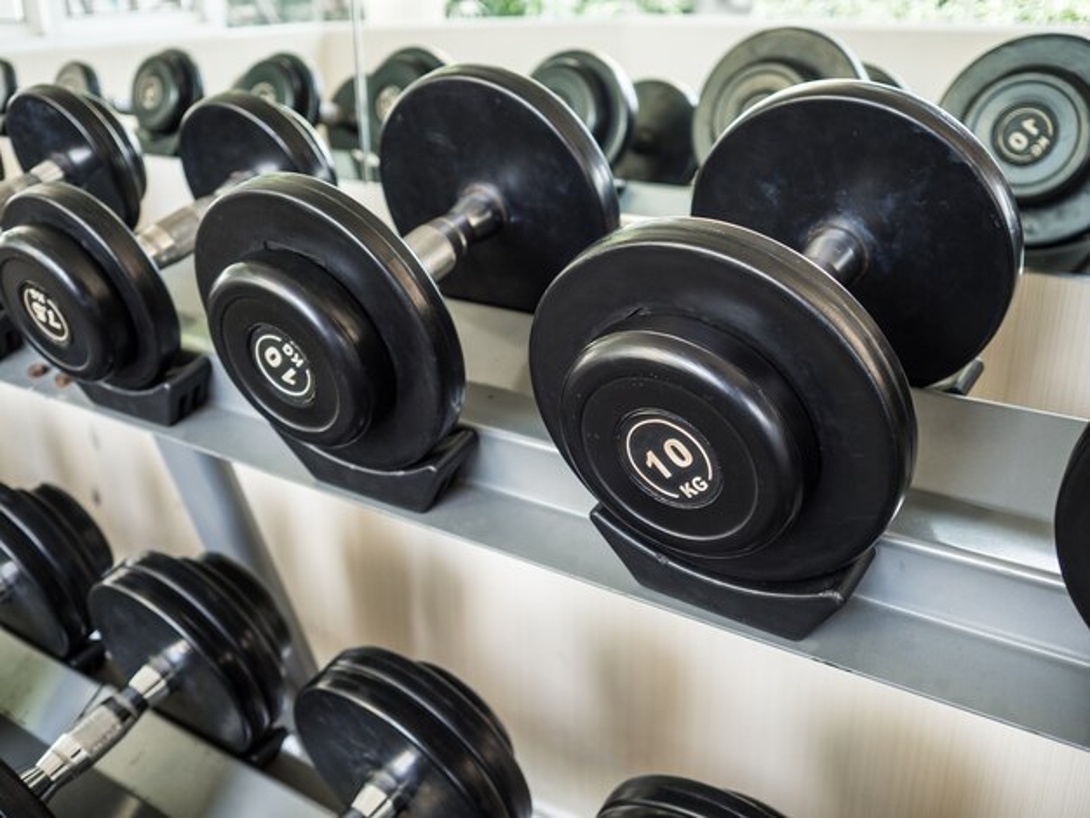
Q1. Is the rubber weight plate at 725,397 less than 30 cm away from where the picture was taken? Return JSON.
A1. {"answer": false}

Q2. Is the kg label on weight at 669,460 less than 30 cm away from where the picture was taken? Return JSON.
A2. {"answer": false}

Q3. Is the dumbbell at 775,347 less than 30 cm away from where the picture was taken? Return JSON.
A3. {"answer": false}

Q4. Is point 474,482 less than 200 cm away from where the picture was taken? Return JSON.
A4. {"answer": true}

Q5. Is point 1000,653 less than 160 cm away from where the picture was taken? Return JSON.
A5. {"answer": true}

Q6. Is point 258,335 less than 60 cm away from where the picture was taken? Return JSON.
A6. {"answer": false}

